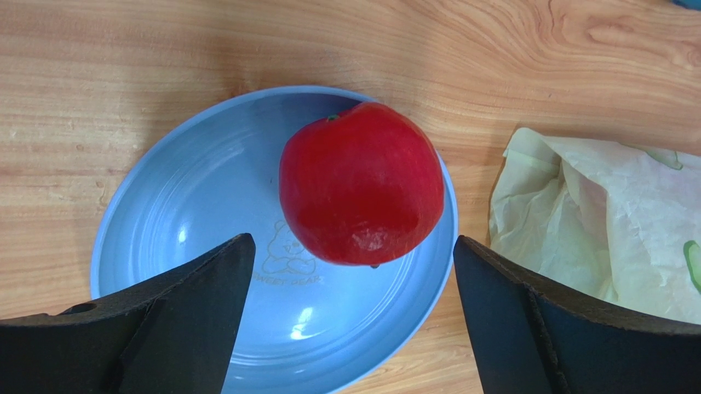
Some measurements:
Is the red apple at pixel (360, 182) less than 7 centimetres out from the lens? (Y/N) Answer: N
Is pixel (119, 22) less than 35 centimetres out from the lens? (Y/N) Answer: Y
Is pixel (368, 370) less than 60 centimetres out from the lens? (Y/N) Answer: Y
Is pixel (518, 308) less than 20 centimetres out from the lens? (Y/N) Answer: Y
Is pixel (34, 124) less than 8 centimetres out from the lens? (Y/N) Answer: N
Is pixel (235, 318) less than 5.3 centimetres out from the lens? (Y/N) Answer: N
